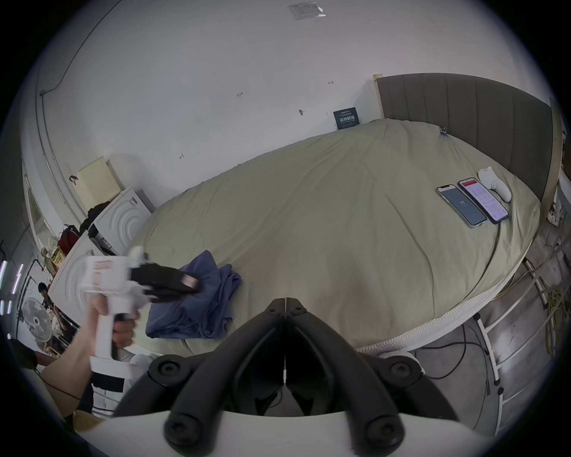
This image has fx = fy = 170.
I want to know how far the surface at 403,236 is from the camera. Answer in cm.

26.4 centimetres

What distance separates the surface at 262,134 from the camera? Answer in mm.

1078 millimetres

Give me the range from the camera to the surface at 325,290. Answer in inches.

10.0 inches

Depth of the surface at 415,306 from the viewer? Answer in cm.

17.7 centimetres

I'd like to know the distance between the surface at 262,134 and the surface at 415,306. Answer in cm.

124.4 centimetres

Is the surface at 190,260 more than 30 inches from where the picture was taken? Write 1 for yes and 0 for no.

0

